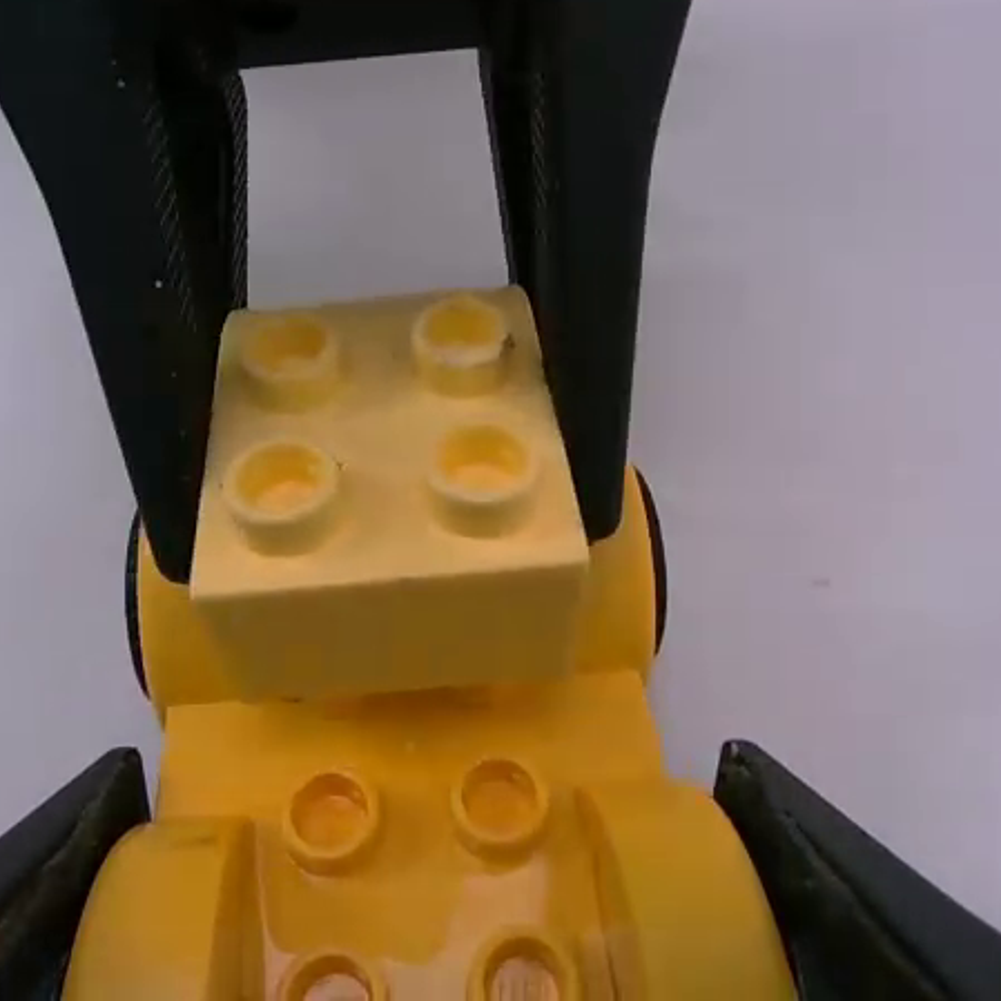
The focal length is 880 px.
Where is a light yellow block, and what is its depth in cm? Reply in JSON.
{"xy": [391, 542], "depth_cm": 7.6}
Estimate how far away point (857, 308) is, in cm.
16.4
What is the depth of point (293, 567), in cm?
7.5
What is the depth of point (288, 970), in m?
0.076
